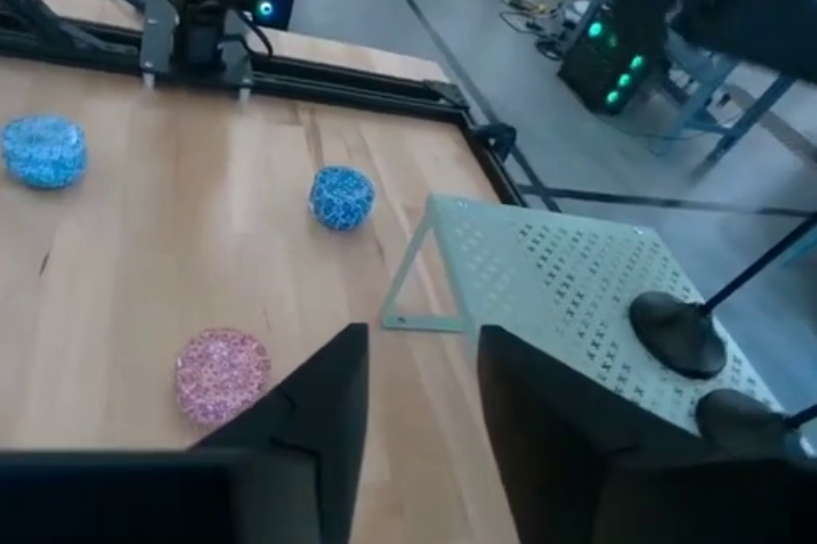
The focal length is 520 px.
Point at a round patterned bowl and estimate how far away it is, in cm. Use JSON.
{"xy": [221, 375], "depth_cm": 33.4}
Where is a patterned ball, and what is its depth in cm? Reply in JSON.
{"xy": [40, 139], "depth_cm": 42.5}
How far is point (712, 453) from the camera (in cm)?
5.9
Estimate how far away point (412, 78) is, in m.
0.799
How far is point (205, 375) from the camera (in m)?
0.332
